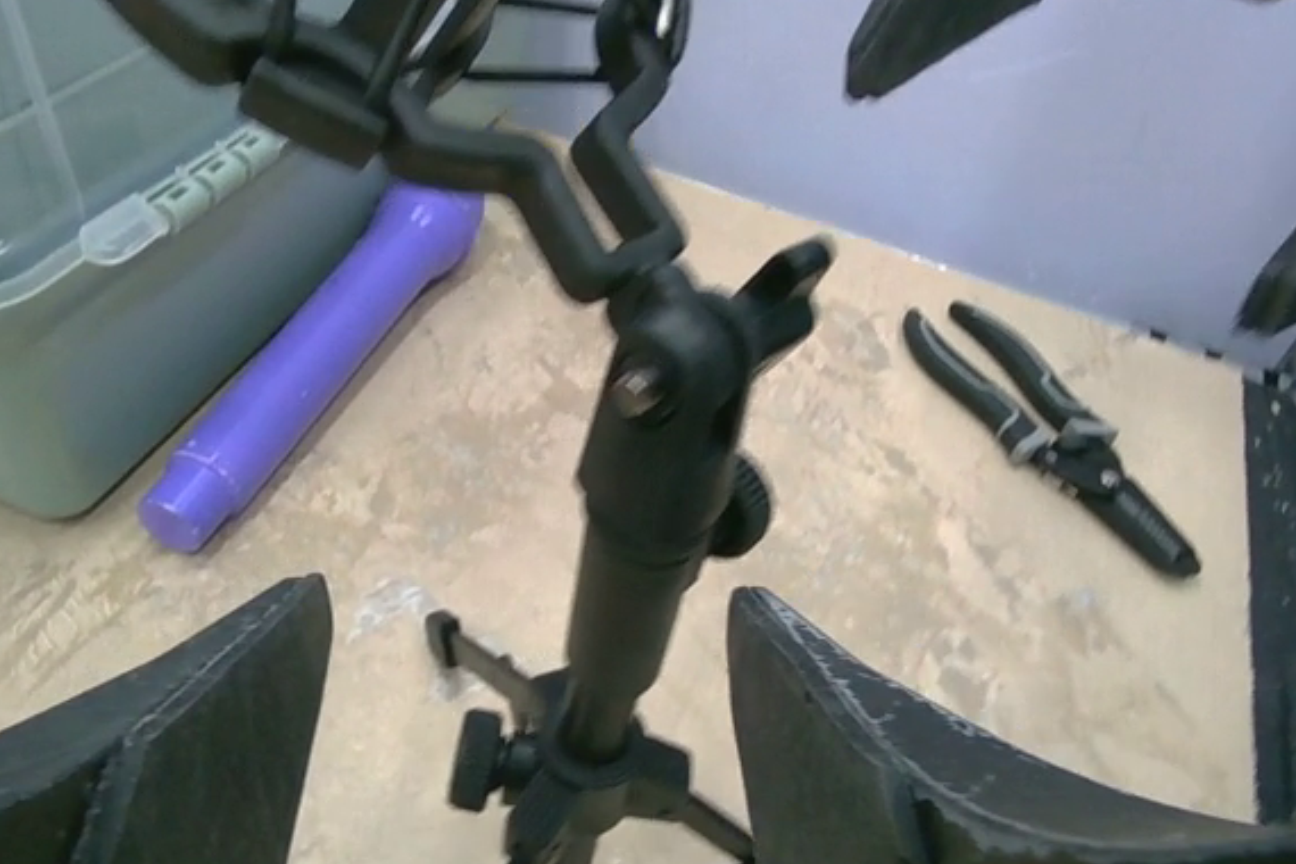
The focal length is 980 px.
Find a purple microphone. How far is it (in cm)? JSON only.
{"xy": [424, 228], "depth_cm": 44.2}
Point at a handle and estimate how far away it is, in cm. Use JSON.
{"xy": [985, 403], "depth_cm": 44.0}
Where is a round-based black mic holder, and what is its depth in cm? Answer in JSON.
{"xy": [344, 80], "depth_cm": 11.6}
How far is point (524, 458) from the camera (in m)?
0.396
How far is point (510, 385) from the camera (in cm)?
42.8
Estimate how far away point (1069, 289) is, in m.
0.577
